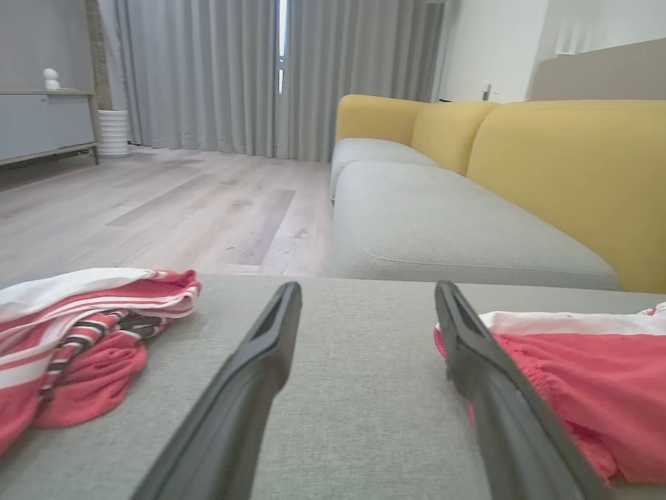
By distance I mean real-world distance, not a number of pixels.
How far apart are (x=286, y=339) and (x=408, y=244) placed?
56.3cm

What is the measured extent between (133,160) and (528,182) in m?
2.976

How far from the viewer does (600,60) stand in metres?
1.169

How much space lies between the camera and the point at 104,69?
2825 millimetres

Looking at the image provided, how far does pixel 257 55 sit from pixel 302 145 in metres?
0.896

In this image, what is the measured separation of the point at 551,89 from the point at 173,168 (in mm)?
2542

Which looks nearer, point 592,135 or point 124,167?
point 592,135

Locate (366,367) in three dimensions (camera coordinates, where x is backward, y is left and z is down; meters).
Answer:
(-0.261, -0.026, 0.092)

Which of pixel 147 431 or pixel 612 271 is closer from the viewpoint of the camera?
pixel 147 431

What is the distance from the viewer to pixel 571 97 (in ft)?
4.318

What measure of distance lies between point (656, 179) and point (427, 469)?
771 millimetres

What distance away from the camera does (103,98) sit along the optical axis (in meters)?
2.848

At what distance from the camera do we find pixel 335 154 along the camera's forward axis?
91.35 inches

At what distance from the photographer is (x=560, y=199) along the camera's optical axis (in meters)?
0.886

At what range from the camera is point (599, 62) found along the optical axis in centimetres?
117.4

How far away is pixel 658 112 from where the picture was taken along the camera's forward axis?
64.3 cm

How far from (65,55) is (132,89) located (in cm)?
79.0

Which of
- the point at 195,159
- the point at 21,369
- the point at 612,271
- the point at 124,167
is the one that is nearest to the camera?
the point at 21,369

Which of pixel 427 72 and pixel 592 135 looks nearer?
pixel 592 135

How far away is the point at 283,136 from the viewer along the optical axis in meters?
3.588

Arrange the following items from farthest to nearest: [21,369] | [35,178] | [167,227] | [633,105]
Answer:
1. [35,178]
2. [167,227]
3. [633,105]
4. [21,369]

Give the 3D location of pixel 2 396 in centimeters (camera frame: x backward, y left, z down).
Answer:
(-19.0, 18.1, 8.0)

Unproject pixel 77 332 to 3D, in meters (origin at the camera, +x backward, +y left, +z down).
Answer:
(-0.233, 0.168, 0.054)
